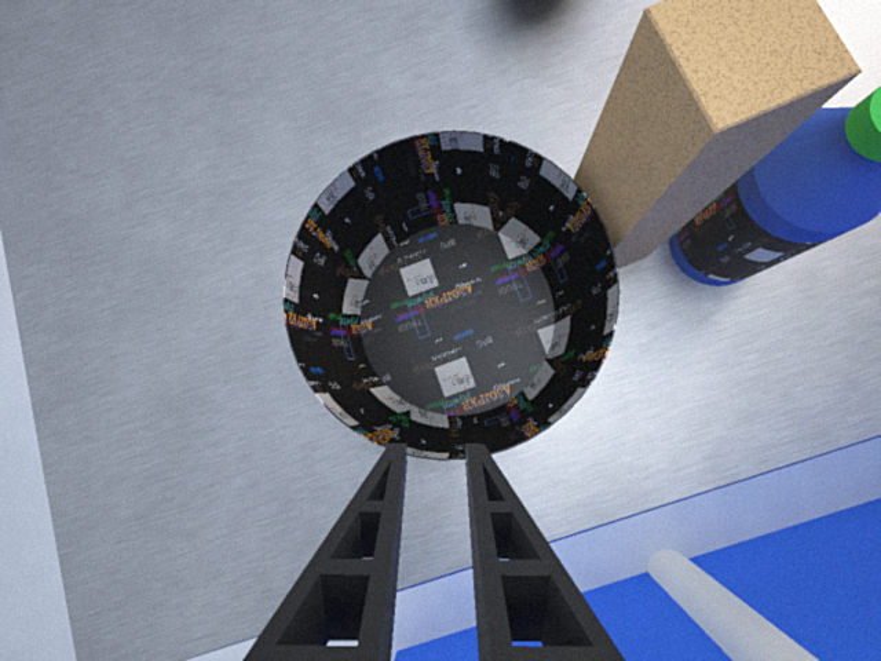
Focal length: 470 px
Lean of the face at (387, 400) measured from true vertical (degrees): 20
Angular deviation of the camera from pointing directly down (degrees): 10
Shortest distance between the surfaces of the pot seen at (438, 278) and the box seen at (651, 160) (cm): 0.5
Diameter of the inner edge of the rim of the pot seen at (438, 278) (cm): 17.8
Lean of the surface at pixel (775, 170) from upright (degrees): 32
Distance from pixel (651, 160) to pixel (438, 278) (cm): 18.1
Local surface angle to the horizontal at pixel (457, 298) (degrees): 0
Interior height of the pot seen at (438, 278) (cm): 9.1
